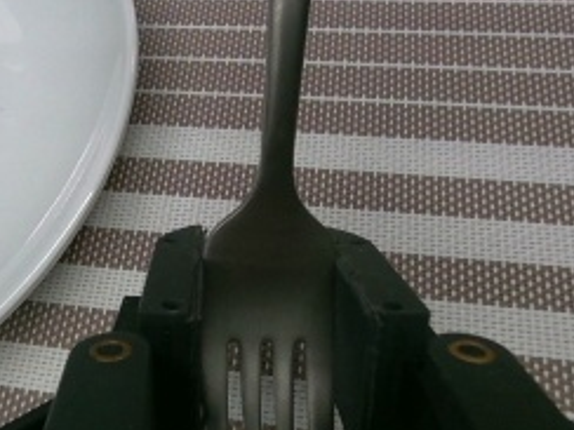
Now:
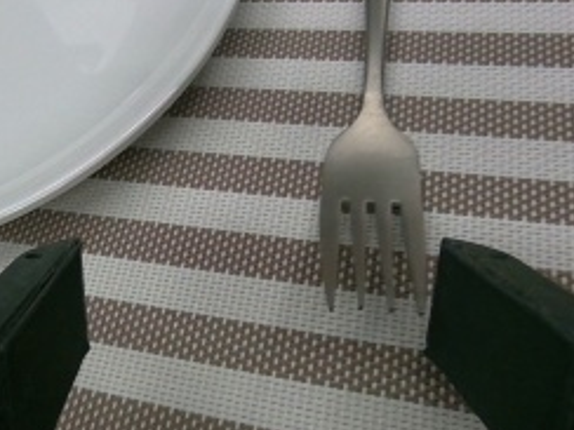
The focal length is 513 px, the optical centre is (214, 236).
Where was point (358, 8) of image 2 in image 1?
[251, 136]
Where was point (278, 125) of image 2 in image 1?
hidden
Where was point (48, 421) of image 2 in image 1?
on the gripper
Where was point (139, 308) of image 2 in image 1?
out of view
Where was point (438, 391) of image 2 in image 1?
out of view
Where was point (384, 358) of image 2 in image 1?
out of view
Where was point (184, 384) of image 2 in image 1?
out of view
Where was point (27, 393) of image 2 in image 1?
on the gripper
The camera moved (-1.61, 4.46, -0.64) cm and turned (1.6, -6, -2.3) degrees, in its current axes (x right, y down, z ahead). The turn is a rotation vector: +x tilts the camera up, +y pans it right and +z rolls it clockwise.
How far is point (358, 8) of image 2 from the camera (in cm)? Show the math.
Match in image 1: (251, 136)
Lens distortion: small
Corrected for the turn = (251, 136) rotated by (-1.6, 6, 2.3) degrees = (309, 152)
Shift in y = 152 - 8 = 144 px
Pixels from centre = 152 - 236 = -84 px
Depth = (focal length * move down - pixels from centre * move ahead) / shift = (513 * 4.46 - (-84) * (-0.64)) / 144 = (2287.98 - 53.76) / 144 = 2234.22 / 144 = 15.5 cm
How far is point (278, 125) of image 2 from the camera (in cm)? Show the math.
Match in image 1: hidden, so can't triangulate
Depth ~ 14.1 cm
